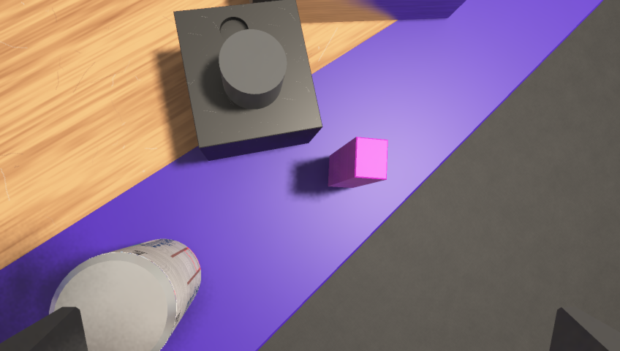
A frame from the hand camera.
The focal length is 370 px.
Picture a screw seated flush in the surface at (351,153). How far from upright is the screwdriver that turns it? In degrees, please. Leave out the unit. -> 90
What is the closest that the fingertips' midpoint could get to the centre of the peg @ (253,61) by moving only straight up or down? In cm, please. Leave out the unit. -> 12.9
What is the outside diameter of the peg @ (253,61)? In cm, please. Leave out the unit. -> 4.5
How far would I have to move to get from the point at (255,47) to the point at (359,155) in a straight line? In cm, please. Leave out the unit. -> 10.4
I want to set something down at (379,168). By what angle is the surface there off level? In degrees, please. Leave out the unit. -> 0
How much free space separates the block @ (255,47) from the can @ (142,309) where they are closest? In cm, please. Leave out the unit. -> 7.6
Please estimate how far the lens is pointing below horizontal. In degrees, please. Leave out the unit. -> 79
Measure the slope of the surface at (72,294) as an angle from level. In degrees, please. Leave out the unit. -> 0
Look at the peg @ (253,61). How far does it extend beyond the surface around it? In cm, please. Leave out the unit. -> 3.6
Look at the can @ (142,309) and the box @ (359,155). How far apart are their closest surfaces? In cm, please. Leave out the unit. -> 13.5
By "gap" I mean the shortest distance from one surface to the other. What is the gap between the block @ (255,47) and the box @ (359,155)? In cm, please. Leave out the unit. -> 2.3
